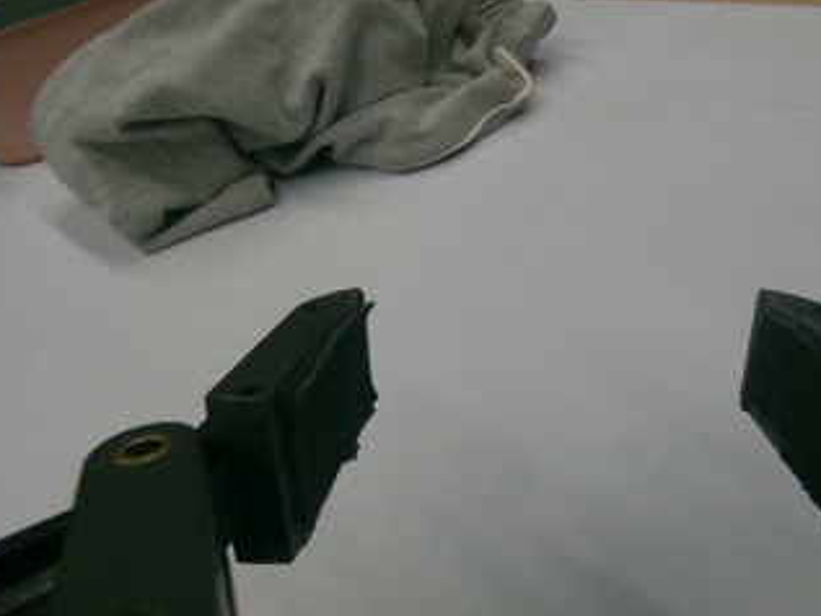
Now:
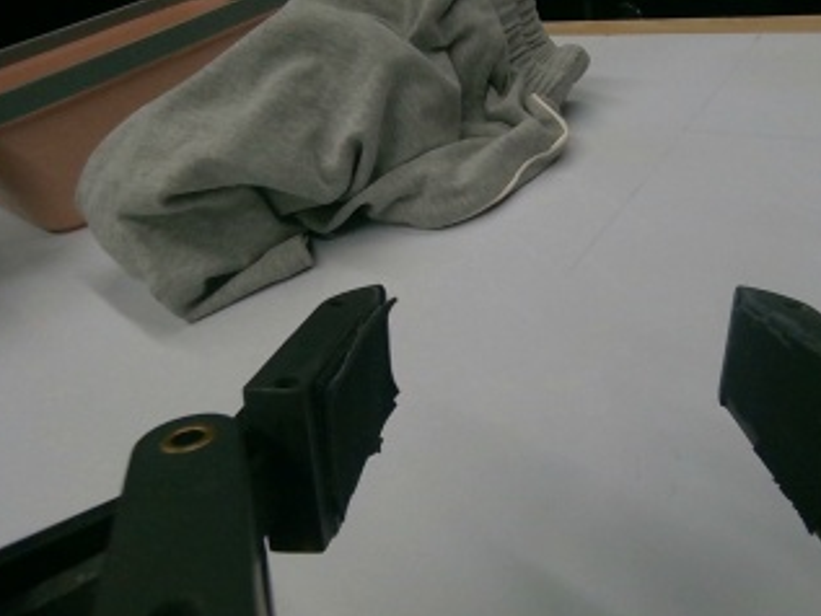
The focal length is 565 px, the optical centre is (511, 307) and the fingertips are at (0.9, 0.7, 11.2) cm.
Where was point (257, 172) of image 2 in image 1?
[218, 103]
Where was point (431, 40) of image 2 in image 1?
out of view
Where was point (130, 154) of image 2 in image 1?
[87, 79]
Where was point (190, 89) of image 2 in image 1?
[150, 15]
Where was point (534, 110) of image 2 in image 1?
[499, 62]
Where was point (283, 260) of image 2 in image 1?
[244, 197]
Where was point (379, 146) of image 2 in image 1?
[342, 86]
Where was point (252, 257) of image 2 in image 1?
[212, 192]
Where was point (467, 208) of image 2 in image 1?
[429, 153]
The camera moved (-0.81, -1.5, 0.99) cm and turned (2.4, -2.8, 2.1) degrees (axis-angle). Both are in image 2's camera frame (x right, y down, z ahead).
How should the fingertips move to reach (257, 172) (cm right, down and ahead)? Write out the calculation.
Same point in image 1: (218, 103)
Lens distortion: small
Without the rotation = (218, 103) rotated by (-2.4, 2.8, -2.1) degrees = (249, 144)
Disparity in y = 144 - 172 = -28 px
Pixels from centre = 144 - 307 = -163 px
Depth = (focal length · move down - pixels from centre · move ahead) / disparity = (565 · (-1.5) - (-163) · 0.99) / (-28) = (-847.5 - (-161.37)) / (-28) = -686.13 / (-28) = 24.5 cm
Right of the camera = (x - centre x) · depth / focal length = (257 - 511) · 24.5 / 565 = -11.0 cm
Down from the camera = (y - centre y) · depth / focal length = (172 - 307) · 24.5 / 565 = -5.9 cm
Offset = (right, down, depth) - fingertips = (-11.0, -5.9, 24.5) - (0.9, 0.7, 11.2) = (-11.9, -6.6, 13.3) cm
If I closed now, would that point be between the fingertips? no
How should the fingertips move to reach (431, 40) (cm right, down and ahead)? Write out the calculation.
Same point in image 1: out of view, so can't triangulate
Estimated depth ≈ 28.9 cm
Right of the camera ≈ -4.2 cm
Down from the camera ≈ -13.8 cm
Offset = (right, down, depth) - fingertips = (-4.2, -13.8, 28.9) - (0.9, 0.7, 11.2) = (-5.1, -14.5, 17.7) cm
If I closed now, would that point be between the fingertips? no
